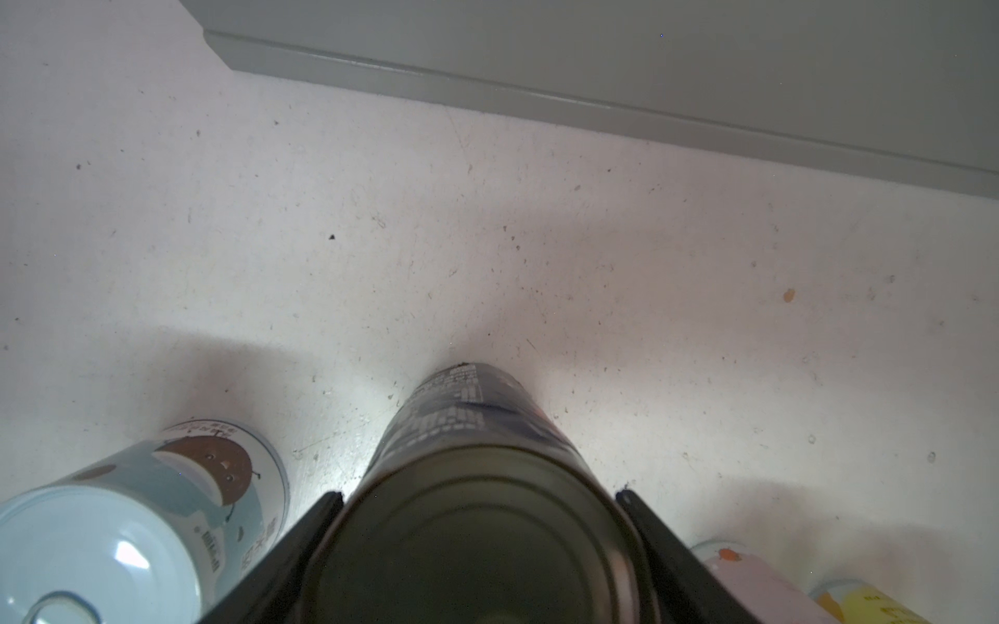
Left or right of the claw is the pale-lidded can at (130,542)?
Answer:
left
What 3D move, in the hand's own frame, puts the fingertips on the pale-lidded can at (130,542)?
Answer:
10.9 cm left / 2.3 cm down / 0.7 cm forward
